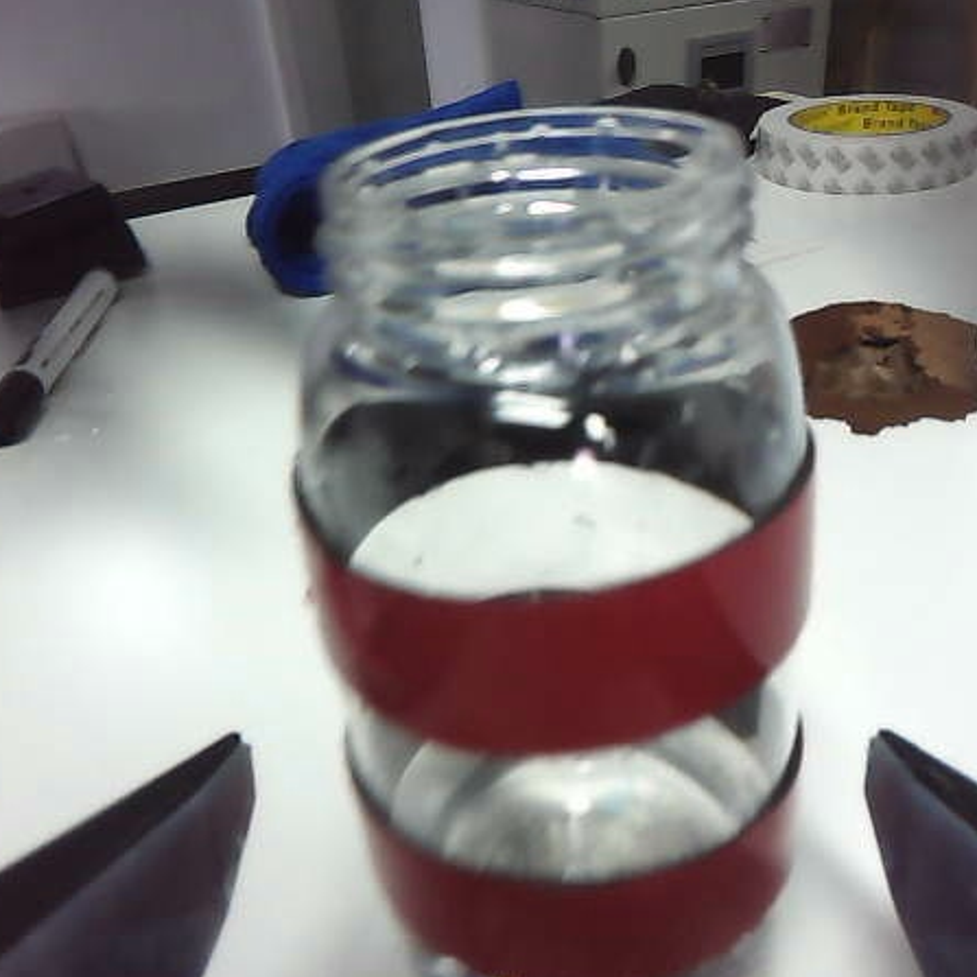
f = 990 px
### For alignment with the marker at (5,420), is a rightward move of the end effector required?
No.

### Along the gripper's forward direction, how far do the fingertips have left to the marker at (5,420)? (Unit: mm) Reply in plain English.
Depth-wise, along the approach, the marker at (5,420) lies in front of the fingers by 234 mm.

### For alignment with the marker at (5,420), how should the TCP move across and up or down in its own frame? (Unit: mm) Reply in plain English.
The alignment correction needed for the marker at (5,420) in the tool frame is 175 mm left and 72 mm down.

